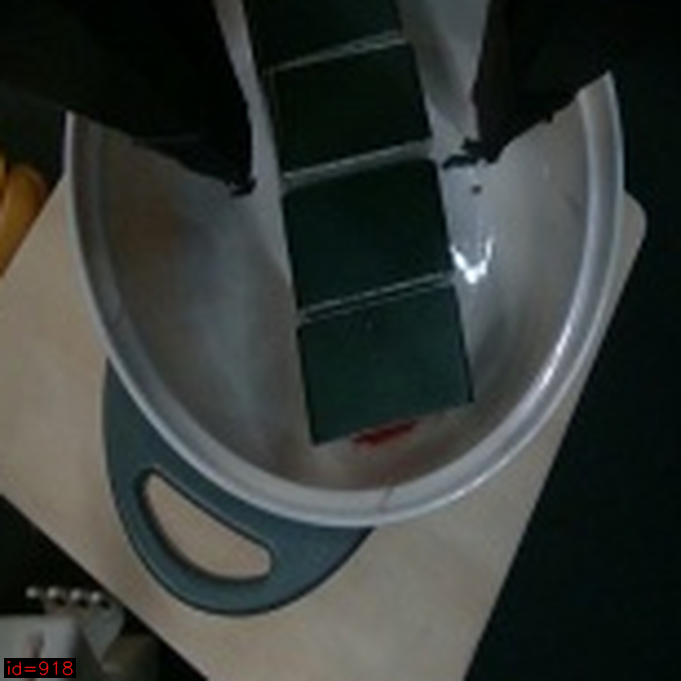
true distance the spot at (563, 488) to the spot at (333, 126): 18.3 cm
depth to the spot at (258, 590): 18.0 cm
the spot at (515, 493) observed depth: 19.1 cm
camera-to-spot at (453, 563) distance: 18.9 cm
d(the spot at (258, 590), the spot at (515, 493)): 7.1 cm
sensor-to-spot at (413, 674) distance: 18.6 cm
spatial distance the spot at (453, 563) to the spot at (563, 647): 13.3 cm
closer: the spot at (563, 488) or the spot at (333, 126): the spot at (333, 126)
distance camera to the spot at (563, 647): 29.4 cm
